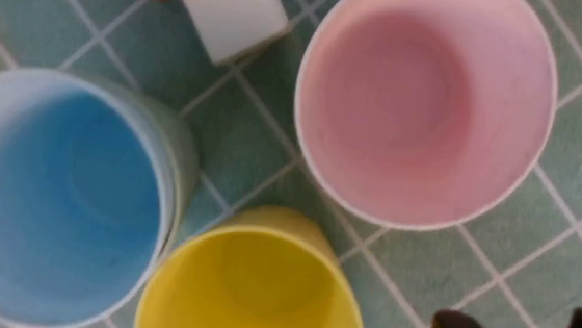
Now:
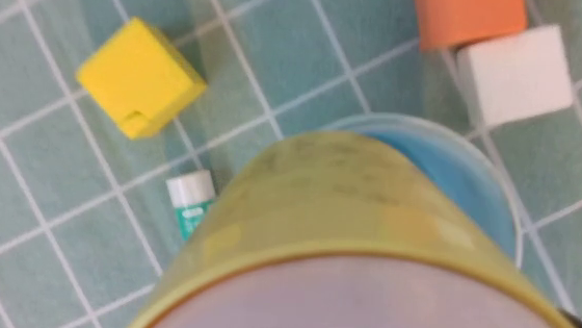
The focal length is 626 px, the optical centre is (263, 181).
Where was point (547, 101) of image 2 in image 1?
[263, 26]
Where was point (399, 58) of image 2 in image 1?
[142, 10]
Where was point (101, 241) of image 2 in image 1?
out of view
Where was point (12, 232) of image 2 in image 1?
out of view
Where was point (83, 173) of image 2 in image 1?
out of view
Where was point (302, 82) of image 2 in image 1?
[56, 52]
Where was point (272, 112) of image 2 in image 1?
hidden
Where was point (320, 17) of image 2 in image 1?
out of view
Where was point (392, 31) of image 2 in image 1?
out of view
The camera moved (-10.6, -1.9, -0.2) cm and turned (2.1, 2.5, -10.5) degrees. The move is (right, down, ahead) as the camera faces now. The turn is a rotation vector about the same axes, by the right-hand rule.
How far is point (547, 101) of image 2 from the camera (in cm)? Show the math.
Match in image 1: (263, 26)
Lens distortion: small
Corrected for the turn = (263, 26) rotated by (-2.1, -2.5, 10.5) degrees = (262, 50)
Shift in x = 262 − 547 = -285 px
Pixels from centre = 262 − 263 = -1 px
Depth = (focal length × move right − pixels from centre × move ahead) / shift = (626 × (-10.6) − (-1) × (-0.2)) / (-285) = (-6635.6 − 0.2) / (-285) = -6635.8 / (-285) = 23.3 cm
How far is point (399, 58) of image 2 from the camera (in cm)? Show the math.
Match in image 1: (142, 10)
Lens distortion: small
Corrected for the turn = (142, 10) rotated by (-2.1, -2.5, 10.5) degrees = (146, 11)
Shift in x = 146 − 399 = -253 px
Pixels from centre = 146 − 263 = -117 px
Depth = (focal length × move right − pixels from centre × move ahead) / shift = (626 × (-10.6) − (-117) × (-0.2)) / (-253) = (-6635.6 − 23.4) / (-253) = -6659 / (-253) = 26.3 cm
